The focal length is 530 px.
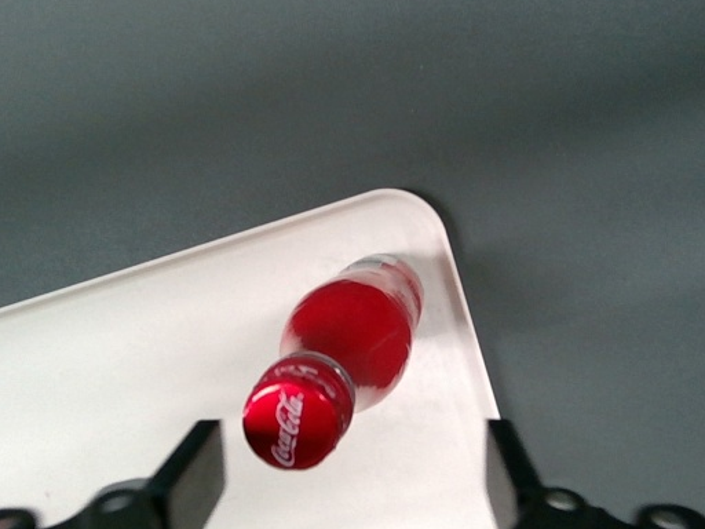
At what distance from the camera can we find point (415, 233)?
1.000 feet

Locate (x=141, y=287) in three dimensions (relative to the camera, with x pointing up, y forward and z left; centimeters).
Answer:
(-1.4, 33.3, 13.0)

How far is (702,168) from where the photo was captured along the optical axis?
0.915 feet

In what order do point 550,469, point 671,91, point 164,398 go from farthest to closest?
point 164,398 > point 550,469 > point 671,91

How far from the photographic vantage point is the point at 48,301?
0.343m

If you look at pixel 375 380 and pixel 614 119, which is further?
pixel 614 119

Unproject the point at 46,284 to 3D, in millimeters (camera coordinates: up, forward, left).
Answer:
(-12, 342, 192)

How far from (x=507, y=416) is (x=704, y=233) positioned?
15.2cm

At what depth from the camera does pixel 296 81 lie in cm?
30.6

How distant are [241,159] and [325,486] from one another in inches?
8.09

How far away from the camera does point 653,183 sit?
284mm

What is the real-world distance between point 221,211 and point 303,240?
53mm

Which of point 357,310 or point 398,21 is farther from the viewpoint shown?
point 398,21

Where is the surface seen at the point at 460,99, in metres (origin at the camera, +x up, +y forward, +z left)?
(0.093, 0.294, -0.061)

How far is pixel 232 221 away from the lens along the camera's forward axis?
0.320 metres

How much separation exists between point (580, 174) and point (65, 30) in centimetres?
31.5

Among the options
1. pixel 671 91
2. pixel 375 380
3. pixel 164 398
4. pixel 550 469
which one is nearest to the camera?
pixel 375 380

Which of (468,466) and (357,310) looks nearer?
(357,310)

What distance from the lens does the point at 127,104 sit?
0.322 metres

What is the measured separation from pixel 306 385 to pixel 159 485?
0.139ft

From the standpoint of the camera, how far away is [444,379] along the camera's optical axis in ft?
1.018

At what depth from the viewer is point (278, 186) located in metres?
0.314

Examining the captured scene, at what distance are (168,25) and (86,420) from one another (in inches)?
9.86
